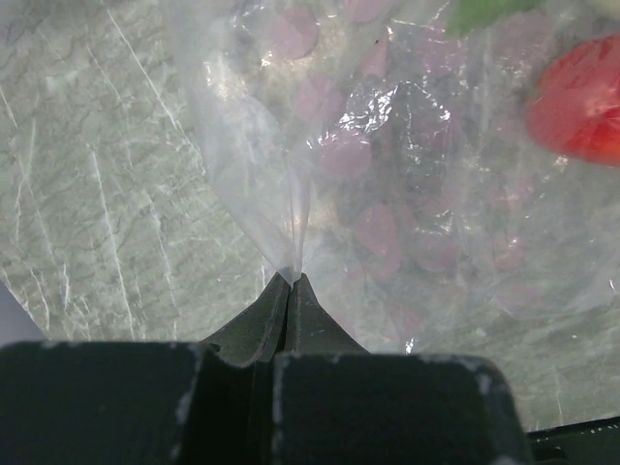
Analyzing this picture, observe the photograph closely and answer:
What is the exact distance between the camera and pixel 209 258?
26.0 centimetres

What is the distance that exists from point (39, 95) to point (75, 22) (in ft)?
0.17

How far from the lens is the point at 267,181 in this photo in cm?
23.7

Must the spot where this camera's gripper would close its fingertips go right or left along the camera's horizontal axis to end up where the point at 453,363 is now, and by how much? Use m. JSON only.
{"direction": "right", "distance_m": 0.019}

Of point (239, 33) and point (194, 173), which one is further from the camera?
point (194, 173)

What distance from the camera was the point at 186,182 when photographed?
0.24 m

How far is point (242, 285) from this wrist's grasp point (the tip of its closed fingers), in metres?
0.12

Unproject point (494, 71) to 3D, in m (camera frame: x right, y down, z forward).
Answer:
(0.097, -0.086, 0.196)

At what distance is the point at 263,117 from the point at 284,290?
0.437 feet

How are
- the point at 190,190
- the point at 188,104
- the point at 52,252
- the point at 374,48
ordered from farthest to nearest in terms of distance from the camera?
the point at 52,252, the point at 190,190, the point at 188,104, the point at 374,48

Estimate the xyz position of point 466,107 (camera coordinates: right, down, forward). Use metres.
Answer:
(0.086, -0.070, 0.205)

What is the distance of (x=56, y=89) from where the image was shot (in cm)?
22.7

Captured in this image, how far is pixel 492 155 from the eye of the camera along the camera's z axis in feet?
0.70

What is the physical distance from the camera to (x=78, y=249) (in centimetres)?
26.9

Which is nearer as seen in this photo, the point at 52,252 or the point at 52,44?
the point at 52,44

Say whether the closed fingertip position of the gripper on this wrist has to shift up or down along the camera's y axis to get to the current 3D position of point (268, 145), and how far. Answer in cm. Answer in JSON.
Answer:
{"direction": "up", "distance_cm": 7.1}

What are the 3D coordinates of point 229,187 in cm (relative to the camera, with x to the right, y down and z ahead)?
(-5.0, -3.0, 23.9)

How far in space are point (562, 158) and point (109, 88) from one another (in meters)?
0.26

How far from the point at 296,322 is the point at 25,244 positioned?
27.2 centimetres

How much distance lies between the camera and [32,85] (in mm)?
227

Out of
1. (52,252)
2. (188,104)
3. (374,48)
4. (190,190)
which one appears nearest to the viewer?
(374,48)

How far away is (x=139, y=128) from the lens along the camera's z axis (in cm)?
23.0

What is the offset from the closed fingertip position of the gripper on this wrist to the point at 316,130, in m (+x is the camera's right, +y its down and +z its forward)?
(0.010, -0.078, 0.071)

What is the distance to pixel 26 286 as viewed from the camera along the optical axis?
28.8 centimetres

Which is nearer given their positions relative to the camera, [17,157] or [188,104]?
[188,104]

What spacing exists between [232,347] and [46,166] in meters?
0.24

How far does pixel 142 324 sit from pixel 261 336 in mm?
241
